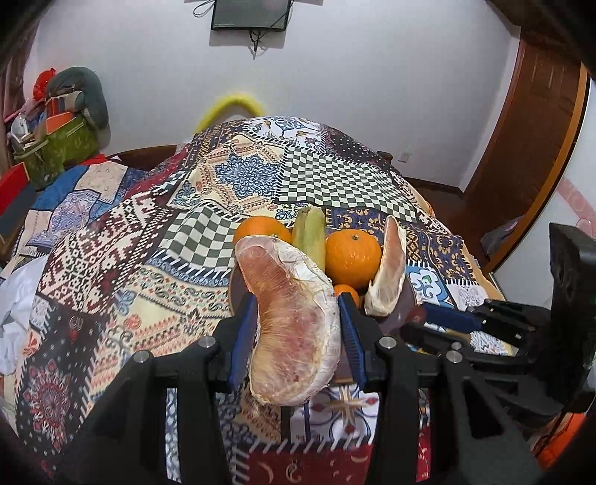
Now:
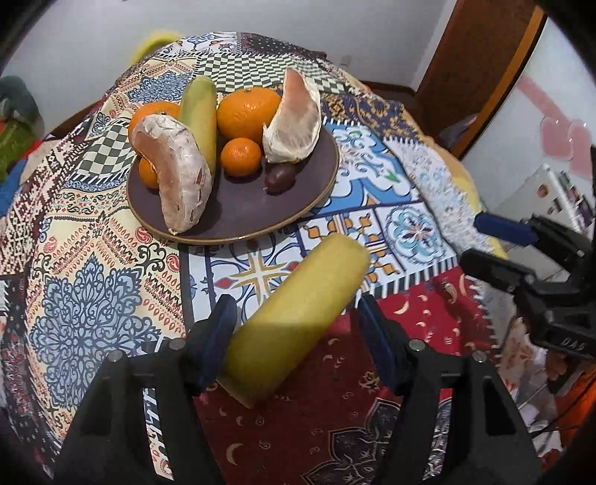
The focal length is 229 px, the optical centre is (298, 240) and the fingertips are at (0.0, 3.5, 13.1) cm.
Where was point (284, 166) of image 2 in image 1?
[376, 318]
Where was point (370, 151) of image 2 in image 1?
[436, 300]
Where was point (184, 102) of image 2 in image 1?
[300, 232]
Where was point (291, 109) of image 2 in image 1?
[389, 264]
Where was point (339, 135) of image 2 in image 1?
[415, 282]
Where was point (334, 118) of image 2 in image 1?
[410, 259]
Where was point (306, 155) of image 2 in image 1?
[392, 309]
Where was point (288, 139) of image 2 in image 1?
[384, 296]
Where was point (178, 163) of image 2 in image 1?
[326, 330]
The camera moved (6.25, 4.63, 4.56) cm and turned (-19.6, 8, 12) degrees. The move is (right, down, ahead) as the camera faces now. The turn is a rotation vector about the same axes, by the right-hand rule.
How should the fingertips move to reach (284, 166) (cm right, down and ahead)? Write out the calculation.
Same point in image 1: (376, 318)
Lens distortion: too large to triangulate
Depth ≈ 17.1 cm
Right of the camera ≈ -1.1 cm
Down from the camera ≈ -5.7 cm
Offset = (right, down, depth) - fingertips = (-1.1, -5.7, 17.1) - (0.0, 3.5, 13.1) = (-1.1, -9.2, 4.0) cm
Is that point where the fingertips would close? no
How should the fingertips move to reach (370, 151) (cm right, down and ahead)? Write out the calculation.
Same point in image 1: (436, 300)
Lens distortion: too large to triangulate
Depth ≈ 21.8 cm
Right of the camera ≈ 7.4 cm
Down from the camera ≈ -9.3 cm
Offset = (right, down, depth) - fingertips = (7.4, -9.3, 21.8) - (0.0, 3.5, 13.1) = (7.4, -12.8, 8.7) cm
Is that point where the fingertips would close? no
